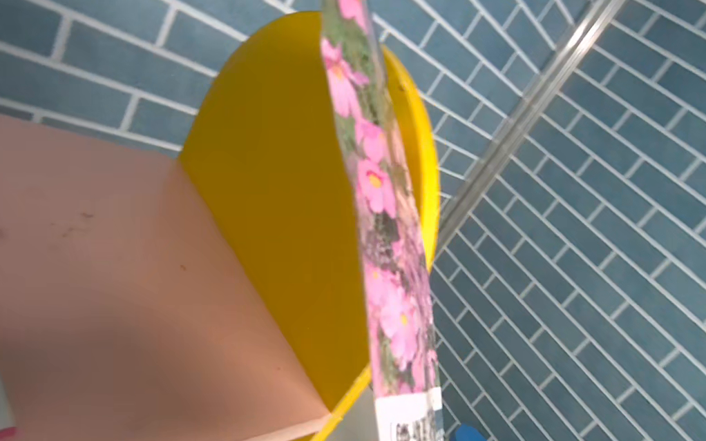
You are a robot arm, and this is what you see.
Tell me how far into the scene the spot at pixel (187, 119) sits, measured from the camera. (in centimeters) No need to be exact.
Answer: 49
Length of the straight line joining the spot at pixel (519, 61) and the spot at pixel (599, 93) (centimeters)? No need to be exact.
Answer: 14
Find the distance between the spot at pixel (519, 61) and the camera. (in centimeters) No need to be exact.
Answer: 71
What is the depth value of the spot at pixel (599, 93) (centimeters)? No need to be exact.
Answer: 72
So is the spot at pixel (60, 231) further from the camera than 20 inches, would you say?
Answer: No
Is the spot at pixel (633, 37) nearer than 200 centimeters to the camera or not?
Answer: Yes
